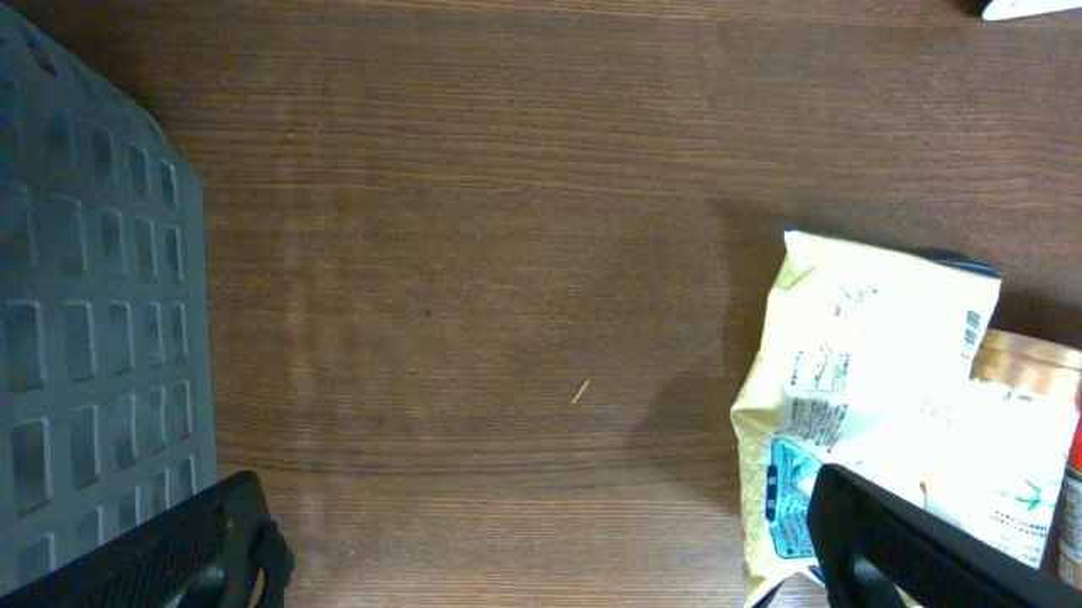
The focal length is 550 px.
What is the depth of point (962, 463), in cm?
29.7
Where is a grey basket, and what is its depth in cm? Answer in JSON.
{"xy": [107, 414], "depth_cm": 21.7}
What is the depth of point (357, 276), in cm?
31.6
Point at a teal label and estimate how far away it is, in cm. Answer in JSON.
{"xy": [795, 466], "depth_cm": 27.1}
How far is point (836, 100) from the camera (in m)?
0.325
